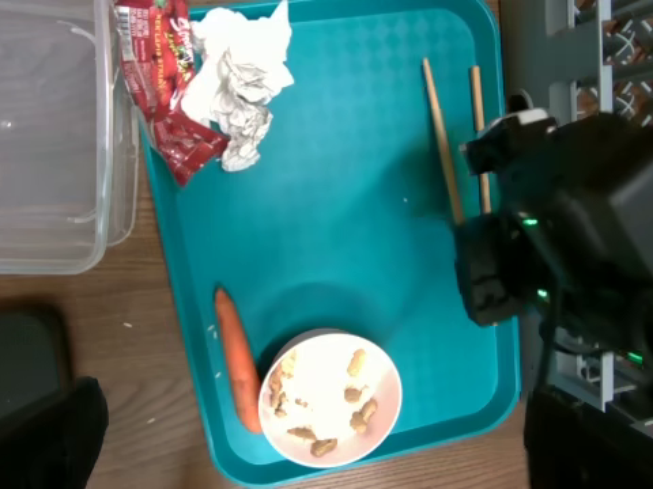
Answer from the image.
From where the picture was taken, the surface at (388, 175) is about 0.387 m away.
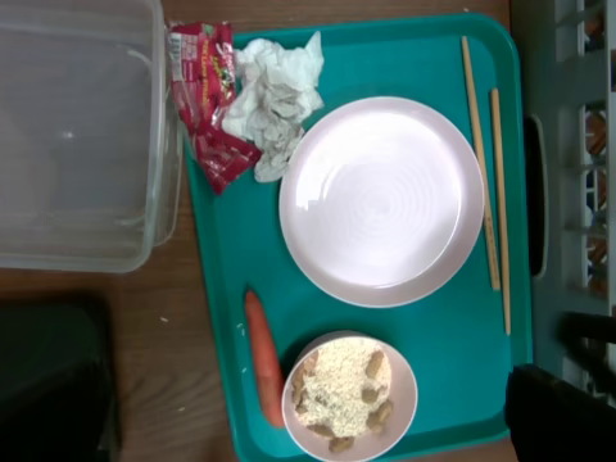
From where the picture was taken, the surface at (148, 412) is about 0.394 m away.
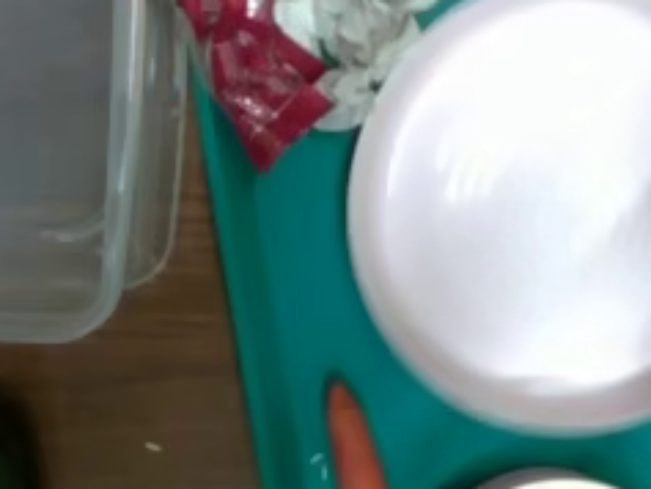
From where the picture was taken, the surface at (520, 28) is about 0.352 m away.
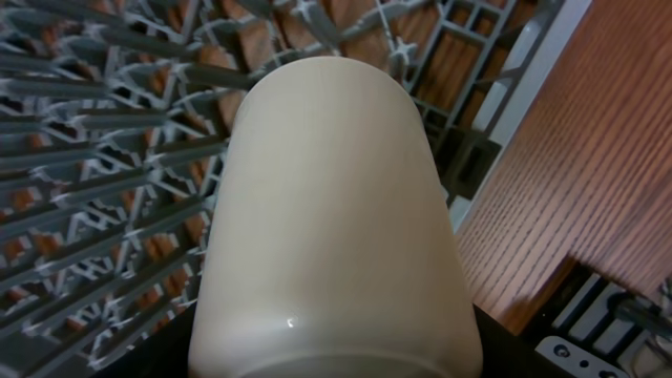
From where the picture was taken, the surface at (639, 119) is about 0.230 m away.
